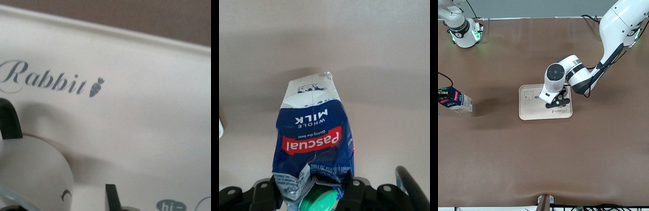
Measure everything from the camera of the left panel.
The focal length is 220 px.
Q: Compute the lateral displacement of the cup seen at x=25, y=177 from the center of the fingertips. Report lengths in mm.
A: For the cup seen at x=25, y=177: 23 millimeters left.
